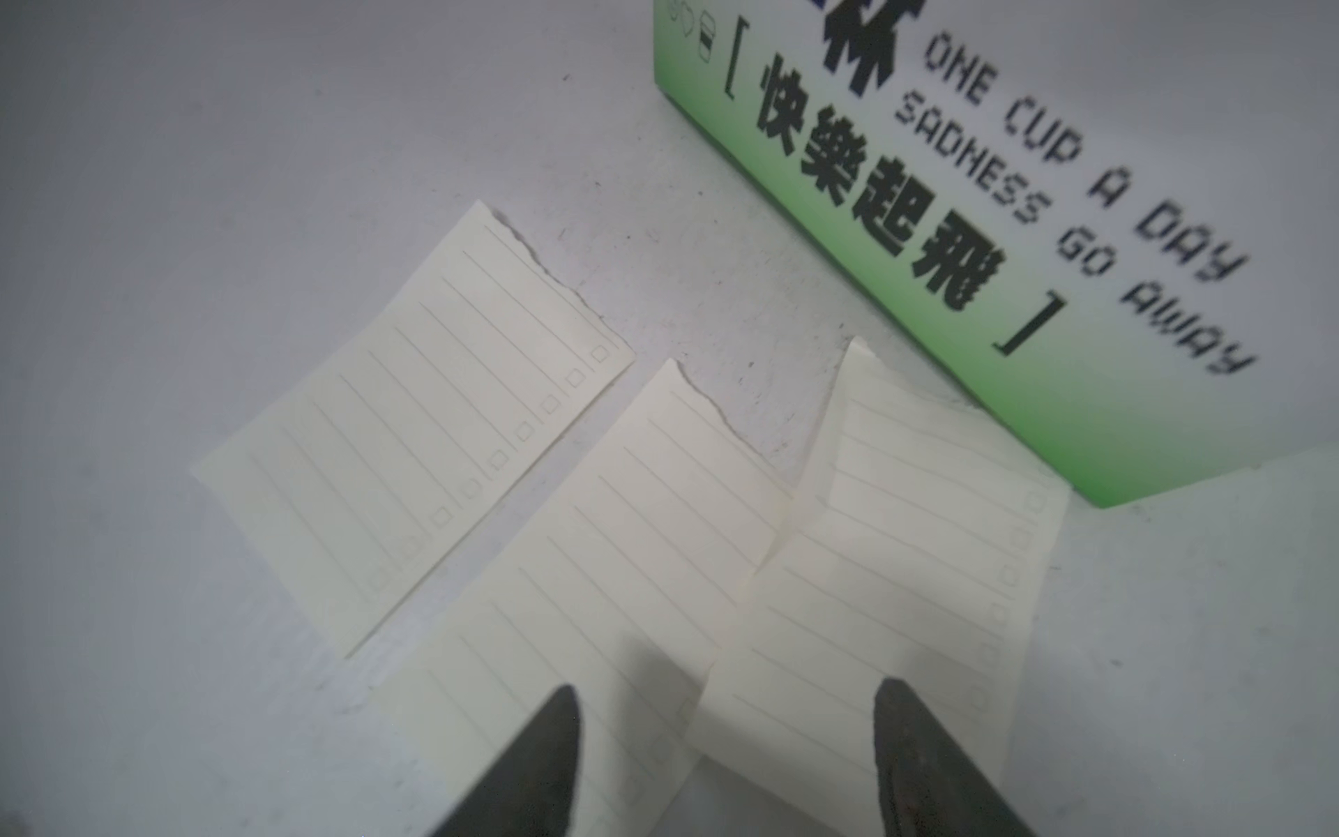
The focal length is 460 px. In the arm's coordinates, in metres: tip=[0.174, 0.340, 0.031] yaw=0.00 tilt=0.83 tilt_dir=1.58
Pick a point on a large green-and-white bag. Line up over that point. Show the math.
Large green-and-white bag: at (1015, 217)
Spot straight below the gripper: (723, 693)
Gap right in the image ~ 0.064 m
Gap up in the image ~ 0.093 m
Image right, in the arm's axes = (cos(yaw), sin(yaw)) = (cos(0.00), sin(0.00)) = (1.000, 0.000)
Image up, in the arm's axes = (-sin(yaw), cos(yaw)) = (0.000, 1.000)
Move = gap right * image right + gap up * image up = 0.064 * (1.000, 0.000) + 0.093 * (0.000, 1.000) = (0.064, 0.093) m
New position = tip + move = (0.174, 0.340) + (0.064, 0.093) = (0.238, 0.433) m
Length of the move = sqrt(0.064**2 + 0.093**2) = 0.113 m
Lined up before the move (within 0.02 m)? 0.113 >= 0.02, so no
